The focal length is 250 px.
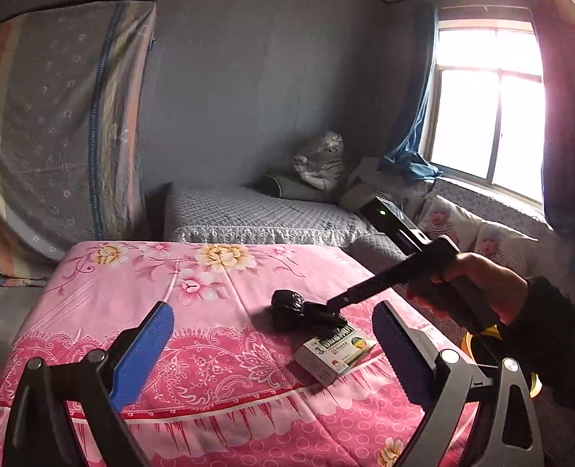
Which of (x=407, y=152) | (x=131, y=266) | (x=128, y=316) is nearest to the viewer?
(x=128, y=316)

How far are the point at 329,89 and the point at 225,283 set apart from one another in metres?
2.208

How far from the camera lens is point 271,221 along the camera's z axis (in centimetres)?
125.2

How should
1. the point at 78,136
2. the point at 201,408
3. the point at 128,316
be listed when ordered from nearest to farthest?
the point at 201,408 < the point at 128,316 < the point at 78,136

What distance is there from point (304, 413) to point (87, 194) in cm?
139.3

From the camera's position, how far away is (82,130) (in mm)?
884

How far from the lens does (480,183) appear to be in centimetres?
161.7

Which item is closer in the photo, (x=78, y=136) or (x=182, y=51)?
(x=78, y=136)

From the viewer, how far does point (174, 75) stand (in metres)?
1.416

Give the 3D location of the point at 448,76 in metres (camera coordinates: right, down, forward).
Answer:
(1.598, -1.519, 1.721)

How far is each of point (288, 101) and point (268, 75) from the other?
0.288m

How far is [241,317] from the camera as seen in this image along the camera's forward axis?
1.204ft

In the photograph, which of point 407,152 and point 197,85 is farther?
point 407,152

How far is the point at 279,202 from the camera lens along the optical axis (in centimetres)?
175.1

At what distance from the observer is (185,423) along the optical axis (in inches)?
7.31

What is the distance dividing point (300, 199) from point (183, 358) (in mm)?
1758

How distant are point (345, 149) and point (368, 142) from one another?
0.314 meters

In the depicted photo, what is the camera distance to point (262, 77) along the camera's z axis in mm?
1739

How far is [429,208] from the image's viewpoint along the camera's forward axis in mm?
1492

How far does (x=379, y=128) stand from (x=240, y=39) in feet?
5.220

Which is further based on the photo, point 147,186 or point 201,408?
point 147,186

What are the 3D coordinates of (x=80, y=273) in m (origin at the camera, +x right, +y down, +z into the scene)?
(-0.379, 0.076, 0.344)

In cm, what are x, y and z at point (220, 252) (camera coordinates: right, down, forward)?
(-14.8, 4.3, 54.8)
